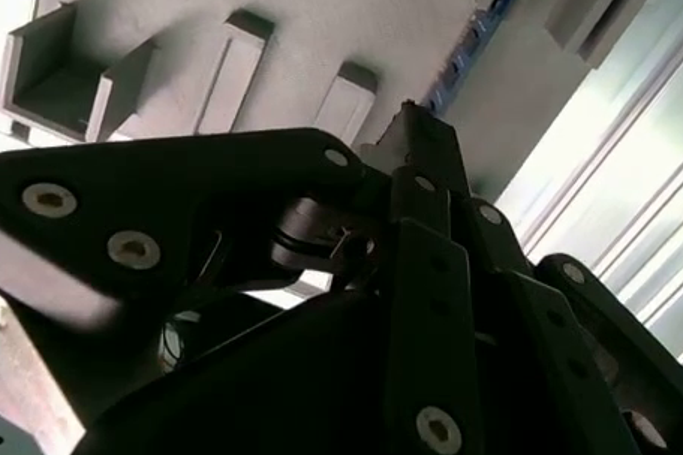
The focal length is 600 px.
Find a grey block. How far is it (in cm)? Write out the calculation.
Pixel: (54, 92)
Opposite edges: (5, 49), (138, 95)
Apparent size = sqrt((138 - 5)^2 + (95 - 49)^2) = 141 px
Physical size: about 5.0 cm
Depth = focal length * physical size / apparent size = 600 * 5.0 / 141 = 21.3 cm
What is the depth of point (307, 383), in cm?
7.3
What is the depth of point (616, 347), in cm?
11.0
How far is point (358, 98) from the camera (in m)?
0.235
